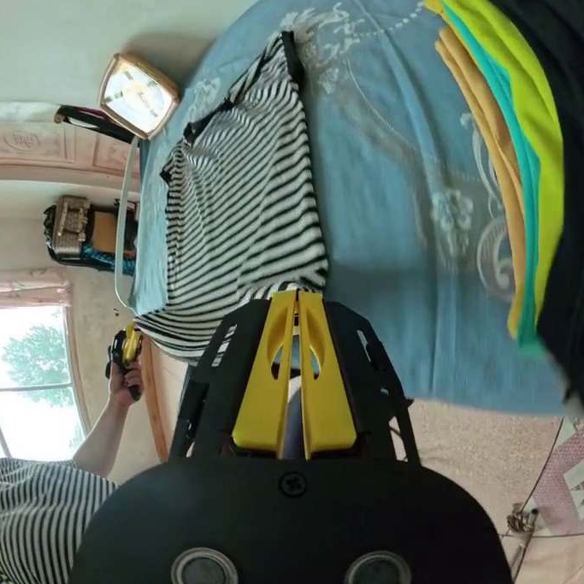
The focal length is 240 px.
I want to know how far point <141, 408> is from the camera. Reply in plain English.
Point <141, 408> sits about 113.3 inches away.
From the camera's point of view, which is nearer: point <436, 425> or point <377, 233>? Reply in plain English.
Point <377, 233>, it seems.
Could you estimate how much farther point <244, 149> is from the camera than point <396, 362>? Reply in plain English.
Point <244, 149> sits 7.4 inches further back.
I want to know how far point <436, 425> is from point <374, 183>. Reply in plain English.
That's roughly 33.9 inches.
What distance separates point <374, 183> from the camera? Reply in plain English.
9.3 inches, roughly.
Give the 3D distance separating point <285, 262> and point <244, 149>. Reply in plain English.
Roughly 10.1 inches in a straight line.
